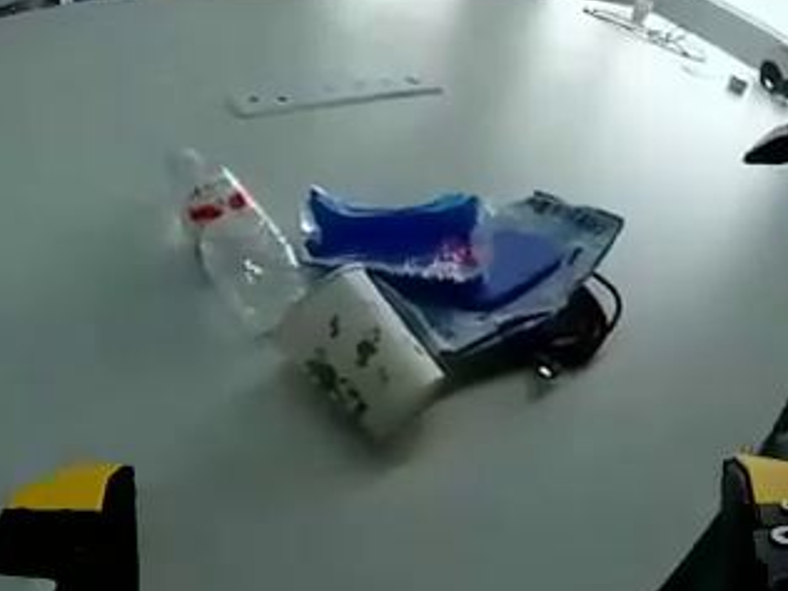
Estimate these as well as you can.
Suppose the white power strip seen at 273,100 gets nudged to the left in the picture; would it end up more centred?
No.
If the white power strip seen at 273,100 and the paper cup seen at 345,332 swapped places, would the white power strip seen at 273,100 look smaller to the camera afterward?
No.
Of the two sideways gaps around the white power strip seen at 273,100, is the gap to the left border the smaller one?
Yes.
